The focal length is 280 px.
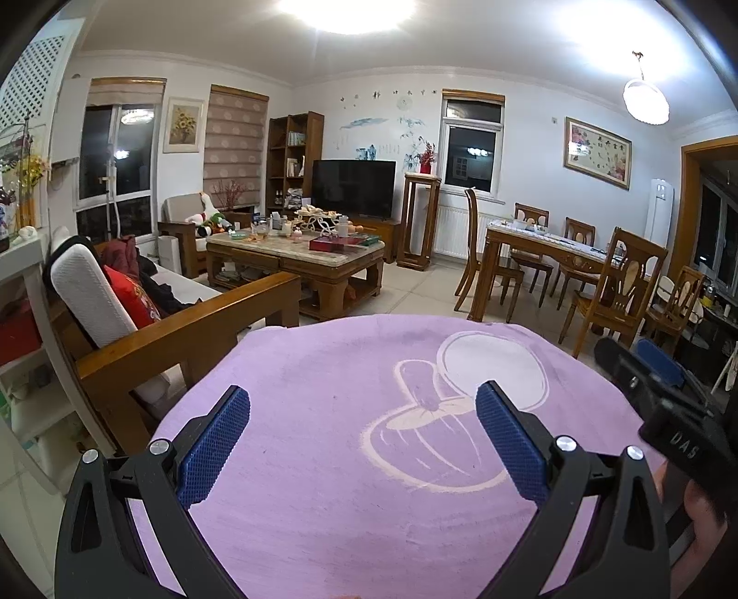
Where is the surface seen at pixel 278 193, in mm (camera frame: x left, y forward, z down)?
(1415, 4327, -1940)

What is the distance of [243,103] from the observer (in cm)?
320.3

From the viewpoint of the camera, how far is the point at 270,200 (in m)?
4.394

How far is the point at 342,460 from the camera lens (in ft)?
0.875

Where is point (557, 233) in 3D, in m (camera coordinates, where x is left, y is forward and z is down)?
(-2.497, 2.947, -0.979)

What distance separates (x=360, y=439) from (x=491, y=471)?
0.152m

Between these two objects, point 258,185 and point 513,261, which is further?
point 258,185

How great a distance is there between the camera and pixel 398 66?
2922mm

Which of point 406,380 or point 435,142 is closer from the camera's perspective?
point 406,380

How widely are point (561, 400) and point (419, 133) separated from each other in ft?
13.026

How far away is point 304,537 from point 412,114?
14.134 feet

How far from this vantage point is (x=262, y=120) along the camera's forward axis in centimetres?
366.3

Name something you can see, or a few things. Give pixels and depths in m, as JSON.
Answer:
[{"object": "TV", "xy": [354, 188], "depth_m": 3.629}, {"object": "cluttered coffee table", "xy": [295, 248], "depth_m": 2.090}, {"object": "purple cloth", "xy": [351, 443], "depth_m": 0.289}, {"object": "dining table", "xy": [549, 248], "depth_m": 1.627}]

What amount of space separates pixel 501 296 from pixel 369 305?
1.447m

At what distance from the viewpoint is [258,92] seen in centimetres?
331.9

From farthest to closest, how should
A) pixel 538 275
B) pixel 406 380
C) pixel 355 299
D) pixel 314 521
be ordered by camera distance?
pixel 538 275 → pixel 355 299 → pixel 406 380 → pixel 314 521

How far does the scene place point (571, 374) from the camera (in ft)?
1.243

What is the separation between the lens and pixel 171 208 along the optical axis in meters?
2.777
